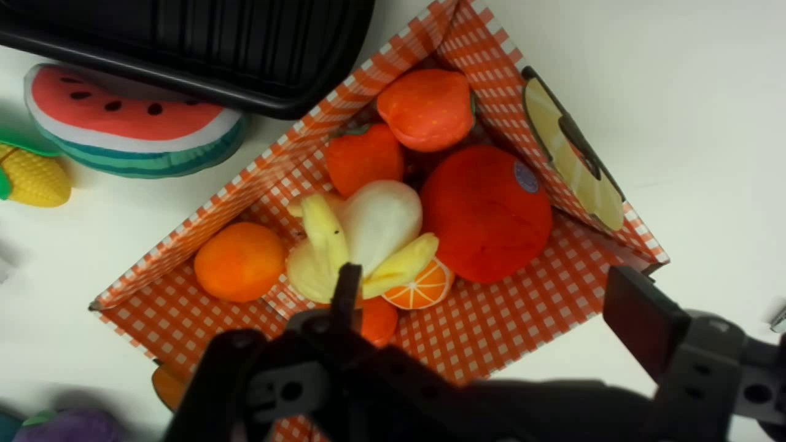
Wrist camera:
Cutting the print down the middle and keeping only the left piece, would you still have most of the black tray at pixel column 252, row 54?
yes
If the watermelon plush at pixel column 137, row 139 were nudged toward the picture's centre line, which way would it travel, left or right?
right
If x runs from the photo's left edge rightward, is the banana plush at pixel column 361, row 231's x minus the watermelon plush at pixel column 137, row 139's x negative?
no
